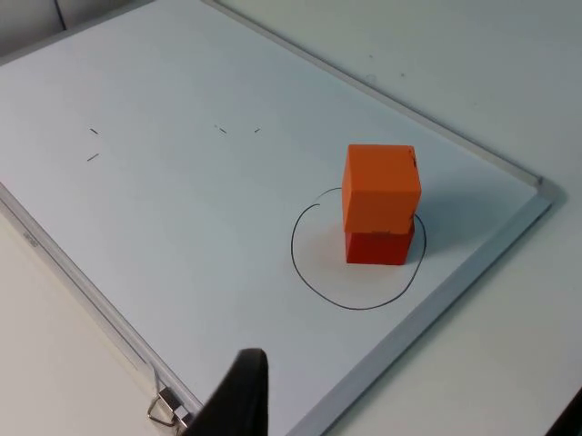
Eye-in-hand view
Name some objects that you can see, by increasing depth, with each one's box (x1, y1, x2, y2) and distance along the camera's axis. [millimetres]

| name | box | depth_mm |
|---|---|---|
| orange cube | [342, 144, 421, 234] | 402 |
| red cube | [345, 222, 415, 265] | 459 |
| whiteboard | [0, 0, 551, 435] | 568 |

